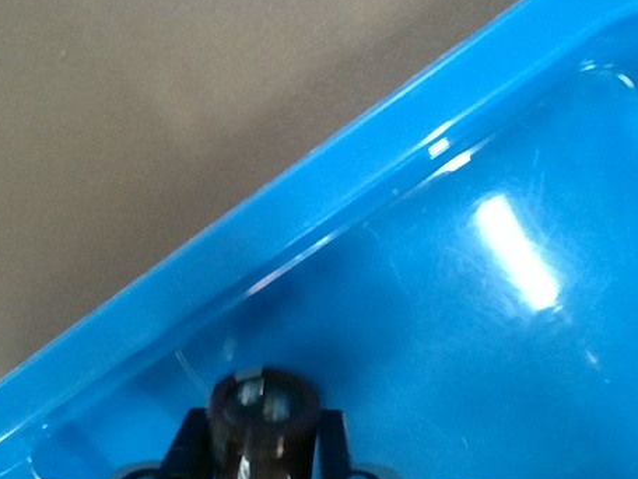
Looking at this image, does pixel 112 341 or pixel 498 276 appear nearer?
pixel 112 341

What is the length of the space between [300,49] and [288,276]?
0.061 m

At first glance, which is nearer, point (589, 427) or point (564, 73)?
point (564, 73)

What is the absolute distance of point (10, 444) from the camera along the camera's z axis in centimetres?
14.1

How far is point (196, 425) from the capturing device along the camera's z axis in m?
0.147

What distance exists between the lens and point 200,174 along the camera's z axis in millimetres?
153

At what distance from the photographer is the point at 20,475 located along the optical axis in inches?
6.32

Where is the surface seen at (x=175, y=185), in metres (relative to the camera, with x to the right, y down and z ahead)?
(-0.041, -0.015, 0.154)

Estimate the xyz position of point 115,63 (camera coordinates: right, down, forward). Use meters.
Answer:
(-0.056, -0.048, 0.146)

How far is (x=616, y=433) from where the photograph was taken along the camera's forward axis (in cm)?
16.1

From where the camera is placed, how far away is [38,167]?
15.4 cm

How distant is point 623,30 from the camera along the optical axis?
4.52 inches

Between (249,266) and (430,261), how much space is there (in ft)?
0.176

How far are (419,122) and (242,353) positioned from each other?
8.5 cm

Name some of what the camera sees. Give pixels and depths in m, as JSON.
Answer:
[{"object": "capacitor", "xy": [260, 474], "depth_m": 0.130}]

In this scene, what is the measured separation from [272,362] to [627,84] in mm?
119

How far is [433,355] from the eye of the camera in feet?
0.516
